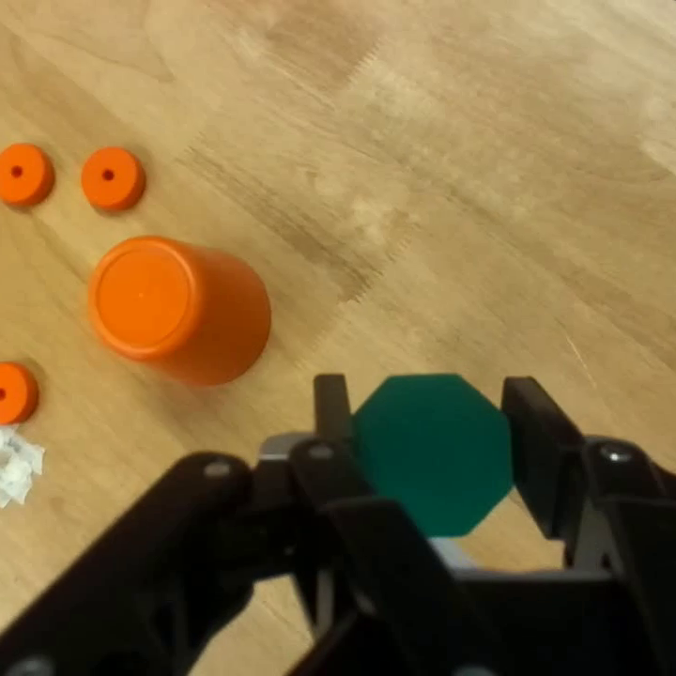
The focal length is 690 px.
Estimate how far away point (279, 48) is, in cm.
39.0
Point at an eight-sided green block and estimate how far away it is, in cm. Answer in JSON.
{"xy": [432, 430], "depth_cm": 16.0}
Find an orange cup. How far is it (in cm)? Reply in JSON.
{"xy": [177, 297], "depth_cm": 30.1}
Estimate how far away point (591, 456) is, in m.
0.12
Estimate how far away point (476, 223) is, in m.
0.36
